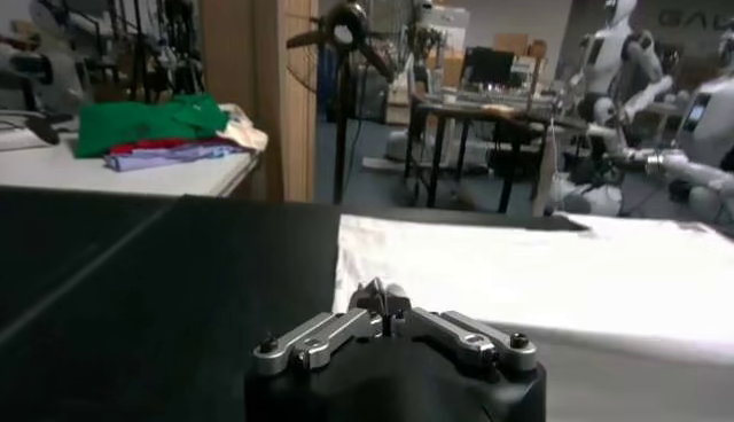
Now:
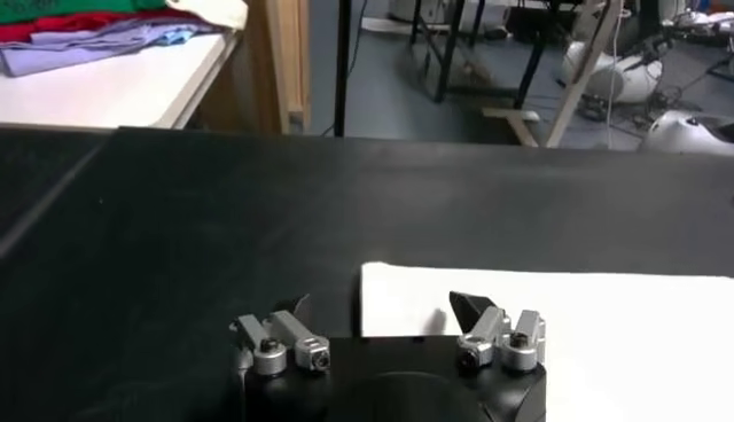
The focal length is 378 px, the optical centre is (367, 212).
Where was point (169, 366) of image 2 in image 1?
[212, 285]
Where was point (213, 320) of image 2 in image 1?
[236, 271]
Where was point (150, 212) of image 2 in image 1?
[203, 230]
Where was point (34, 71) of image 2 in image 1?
[133, 169]
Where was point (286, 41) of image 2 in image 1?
[295, 171]
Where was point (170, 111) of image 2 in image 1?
[213, 192]
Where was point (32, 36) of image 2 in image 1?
[133, 150]
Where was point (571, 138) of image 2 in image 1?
hidden
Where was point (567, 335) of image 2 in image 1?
[436, 284]
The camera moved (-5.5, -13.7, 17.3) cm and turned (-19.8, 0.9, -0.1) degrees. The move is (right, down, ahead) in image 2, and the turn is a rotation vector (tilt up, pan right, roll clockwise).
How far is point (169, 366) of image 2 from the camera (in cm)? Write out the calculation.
Match in image 1: (212, 285)
Lens distortion: small
With the camera's turn undone = (212, 285) rotated by (19.8, -0.9, 0.1) degrees = (206, 153)
Parallax in y = 153 - 366 = -213 px
Pixels from centre = 153 - 212 = -59 px
Depth = (focal length × move down - pixels from centre × move ahead) / parallax = (378 × (-13.7) - (-59) × 17.3) / (-213) = (-5178.6 - (-1020.7)) / (-213) = -4157.9 / (-213) = 19.5 cm
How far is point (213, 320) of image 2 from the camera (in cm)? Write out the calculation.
Match in image 1: (236, 271)
Lens distortion: small
With the camera's turn undone = (236, 271) rotated by (19.8, -0.9, 0.1) degrees = (228, 139)
Parallax in y = 139 - 320 = -181 px
Pixels from centre = 139 - 212 = -73 px
Depth = (focal length × move down - pixels from centre × move ahead) / parallax = (378 × (-13.7) - (-73) × 17.3) / (-181) = (-5178.6 - (-1262.9)) / (-181) = -3915.7 / (-181) = 21.6 cm
